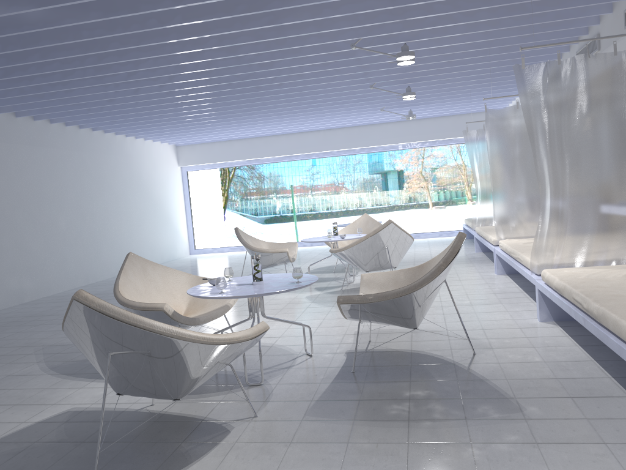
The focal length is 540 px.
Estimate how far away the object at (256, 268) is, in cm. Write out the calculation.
Endpoints: (255, 254), (258, 282)
True size ≈ 17.4 cm
Size in the image = √((258 − 255)² + (282 − 254)²) = 28 px
Distance = focal length × true size ÷ size in the image = 540 × 17.4 ÷ 28 = 335.6 cm
